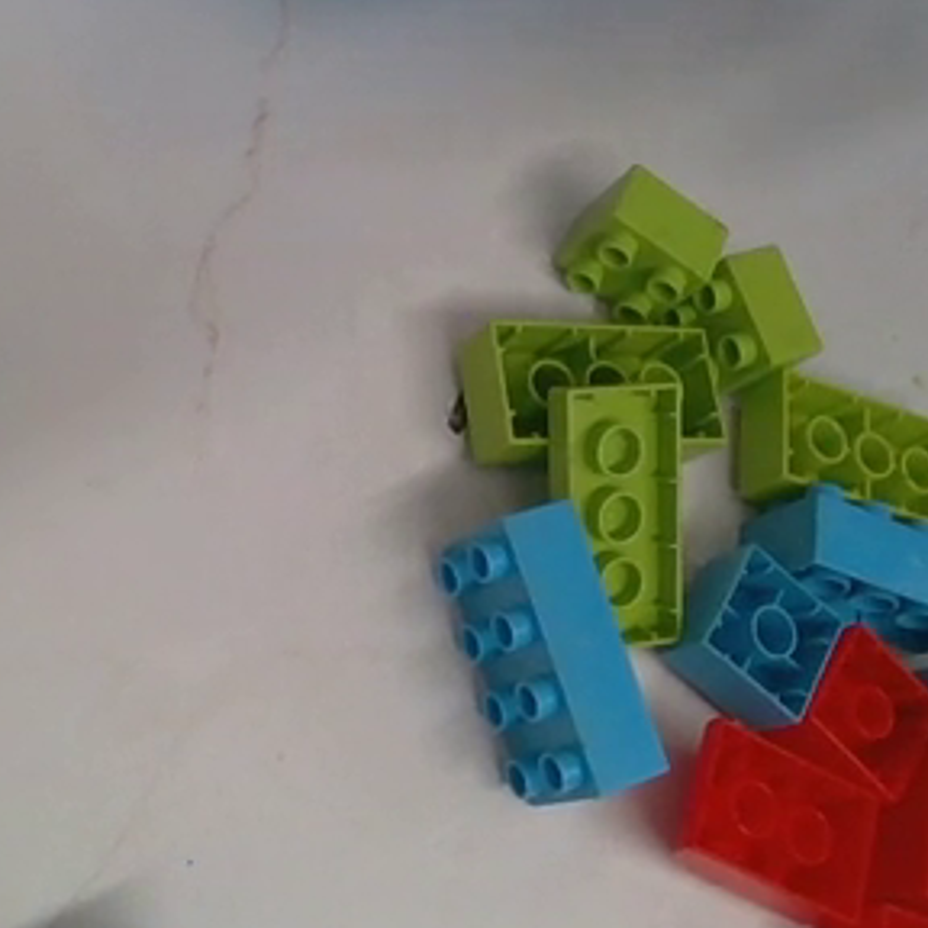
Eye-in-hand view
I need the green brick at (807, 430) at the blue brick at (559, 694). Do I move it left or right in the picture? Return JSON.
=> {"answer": "left"}
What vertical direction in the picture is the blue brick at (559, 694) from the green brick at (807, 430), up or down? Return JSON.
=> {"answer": "down"}
